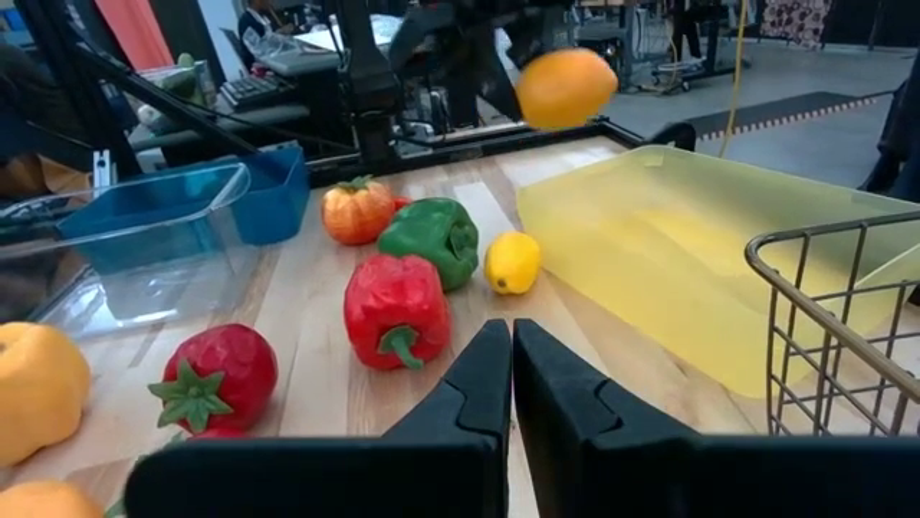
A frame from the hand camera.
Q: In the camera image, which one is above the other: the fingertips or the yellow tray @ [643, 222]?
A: The yellow tray @ [643, 222]
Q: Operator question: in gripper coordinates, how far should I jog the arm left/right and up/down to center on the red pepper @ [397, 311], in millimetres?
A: Left: 56mm and down: 80mm
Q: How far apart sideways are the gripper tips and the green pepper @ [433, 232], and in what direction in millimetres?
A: Left: 39mm
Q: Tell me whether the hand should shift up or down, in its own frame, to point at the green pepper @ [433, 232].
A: Down
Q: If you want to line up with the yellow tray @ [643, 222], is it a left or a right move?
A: Right
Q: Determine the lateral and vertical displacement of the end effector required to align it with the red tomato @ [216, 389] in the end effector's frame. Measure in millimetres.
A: Left: 158mm and down: 109mm
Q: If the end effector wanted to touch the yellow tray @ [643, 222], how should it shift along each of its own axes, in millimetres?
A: Right: 171mm, down: 74mm and forward: 371mm
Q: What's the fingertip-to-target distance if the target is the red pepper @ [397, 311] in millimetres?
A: Approx. 202mm
